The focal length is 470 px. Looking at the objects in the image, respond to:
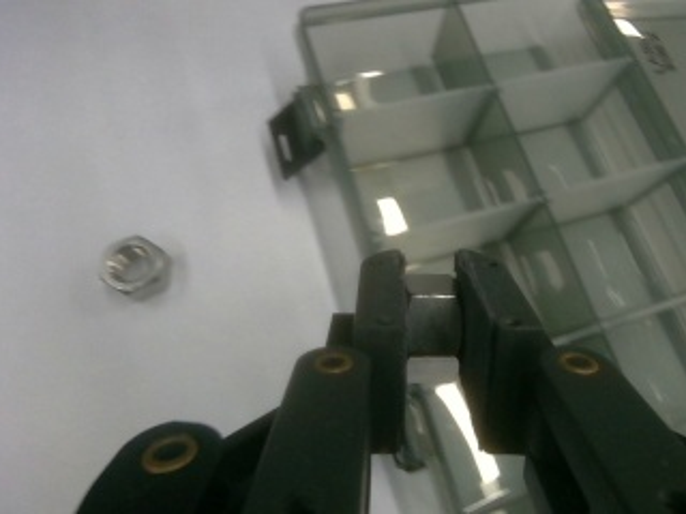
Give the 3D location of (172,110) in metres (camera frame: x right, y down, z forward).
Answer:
(-0.074, -0.064, 0.210)

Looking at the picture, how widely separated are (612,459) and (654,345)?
0.559ft

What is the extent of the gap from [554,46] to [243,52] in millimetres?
153

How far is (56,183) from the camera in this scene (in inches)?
7.81

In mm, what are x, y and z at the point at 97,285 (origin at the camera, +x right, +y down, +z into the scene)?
(-93, 11, 186)

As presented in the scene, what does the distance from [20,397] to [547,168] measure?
0.229 metres

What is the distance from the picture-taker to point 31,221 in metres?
0.193

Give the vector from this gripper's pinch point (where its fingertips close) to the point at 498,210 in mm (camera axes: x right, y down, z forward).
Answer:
(34, -22, 45)

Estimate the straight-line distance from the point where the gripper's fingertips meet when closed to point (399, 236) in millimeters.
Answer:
44

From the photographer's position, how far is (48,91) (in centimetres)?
21.1

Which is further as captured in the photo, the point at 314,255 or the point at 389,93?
the point at 389,93

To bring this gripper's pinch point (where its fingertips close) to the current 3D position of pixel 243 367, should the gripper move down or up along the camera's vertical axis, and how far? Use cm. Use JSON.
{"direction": "down", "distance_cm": 3.5}

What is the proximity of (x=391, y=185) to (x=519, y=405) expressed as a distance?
5.50 inches

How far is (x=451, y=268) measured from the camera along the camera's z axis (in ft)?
0.624

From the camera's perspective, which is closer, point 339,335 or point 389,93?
point 339,335

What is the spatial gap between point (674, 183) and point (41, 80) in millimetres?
269

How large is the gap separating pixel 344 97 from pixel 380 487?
16.4 centimetres

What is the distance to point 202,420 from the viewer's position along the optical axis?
172mm

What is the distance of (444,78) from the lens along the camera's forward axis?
0.214 m

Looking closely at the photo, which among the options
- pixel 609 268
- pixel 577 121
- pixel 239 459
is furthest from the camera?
pixel 577 121

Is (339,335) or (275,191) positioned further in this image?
(275,191)

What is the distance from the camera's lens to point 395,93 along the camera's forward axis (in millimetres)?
216

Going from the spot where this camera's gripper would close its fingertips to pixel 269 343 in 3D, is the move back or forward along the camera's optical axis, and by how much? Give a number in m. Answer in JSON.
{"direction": "forward", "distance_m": 0.070}

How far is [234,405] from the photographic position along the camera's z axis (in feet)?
0.570

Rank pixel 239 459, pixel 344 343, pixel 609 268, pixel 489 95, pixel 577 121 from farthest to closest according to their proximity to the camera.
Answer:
1. pixel 577 121
2. pixel 609 268
3. pixel 489 95
4. pixel 344 343
5. pixel 239 459

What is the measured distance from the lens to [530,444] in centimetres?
7.2

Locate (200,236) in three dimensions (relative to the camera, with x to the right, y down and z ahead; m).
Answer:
(-0.057, -0.008, 0.193)
